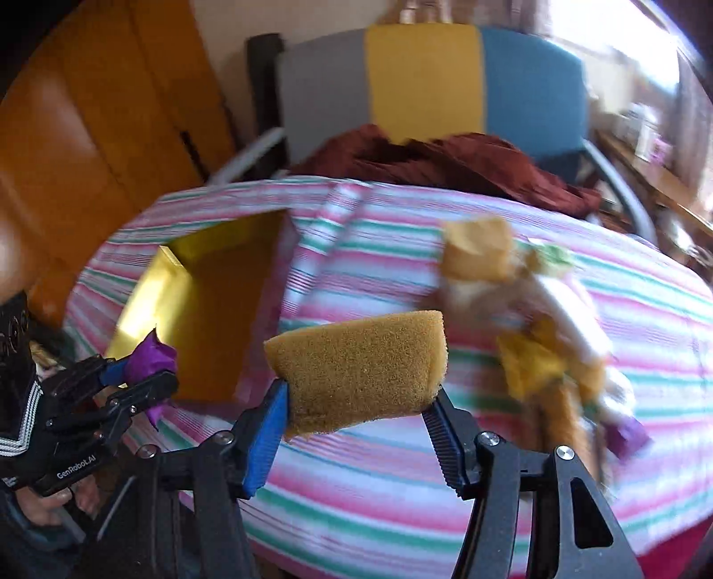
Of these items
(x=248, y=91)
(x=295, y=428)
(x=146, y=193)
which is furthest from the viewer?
(x=248, y=91)

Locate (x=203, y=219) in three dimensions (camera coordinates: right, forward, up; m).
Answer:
(-0.338, 0.523, 0.206)

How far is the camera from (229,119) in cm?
113.0

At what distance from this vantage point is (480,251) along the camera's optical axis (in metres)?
0.20

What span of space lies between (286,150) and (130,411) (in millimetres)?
1142

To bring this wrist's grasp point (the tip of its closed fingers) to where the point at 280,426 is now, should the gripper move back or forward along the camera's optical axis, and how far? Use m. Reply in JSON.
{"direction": "back", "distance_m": 0.026}

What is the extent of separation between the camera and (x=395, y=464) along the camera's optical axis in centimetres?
21.0

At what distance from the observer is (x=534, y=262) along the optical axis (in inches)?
8.86

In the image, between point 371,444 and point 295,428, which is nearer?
point 295,428

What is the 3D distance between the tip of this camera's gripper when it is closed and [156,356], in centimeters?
13.8

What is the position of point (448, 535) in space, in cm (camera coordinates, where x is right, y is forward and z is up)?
(7.9, 16.2, -18.7)

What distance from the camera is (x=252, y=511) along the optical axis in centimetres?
19.5

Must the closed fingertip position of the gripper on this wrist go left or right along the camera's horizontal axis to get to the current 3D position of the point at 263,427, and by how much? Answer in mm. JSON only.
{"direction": "left", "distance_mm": 33}

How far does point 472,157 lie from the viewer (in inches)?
18.03

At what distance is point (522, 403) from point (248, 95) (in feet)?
5.36

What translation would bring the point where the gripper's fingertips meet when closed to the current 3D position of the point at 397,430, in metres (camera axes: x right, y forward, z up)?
(0.037, 0.098, -0.069)

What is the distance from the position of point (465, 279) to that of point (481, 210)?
213 millimetres

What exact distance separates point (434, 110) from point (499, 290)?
776 millimetres

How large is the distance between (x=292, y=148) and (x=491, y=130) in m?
0.77

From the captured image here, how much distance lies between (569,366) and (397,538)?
8.50 inches

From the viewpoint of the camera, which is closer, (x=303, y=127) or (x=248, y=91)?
(x=303, y=127)

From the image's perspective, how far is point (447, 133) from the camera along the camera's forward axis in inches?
28.97

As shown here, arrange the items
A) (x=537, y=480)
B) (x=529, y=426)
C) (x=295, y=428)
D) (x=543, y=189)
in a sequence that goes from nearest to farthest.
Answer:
(x=537, y=480), (x=295, y=428), (x=529, y=426), (x=543, y=189)

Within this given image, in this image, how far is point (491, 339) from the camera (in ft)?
0.86

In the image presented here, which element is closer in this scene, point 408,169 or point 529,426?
point 529,426

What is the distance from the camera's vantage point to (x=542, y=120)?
1.834ft

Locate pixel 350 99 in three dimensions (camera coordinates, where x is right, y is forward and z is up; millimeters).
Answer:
(-17, 754, 745)
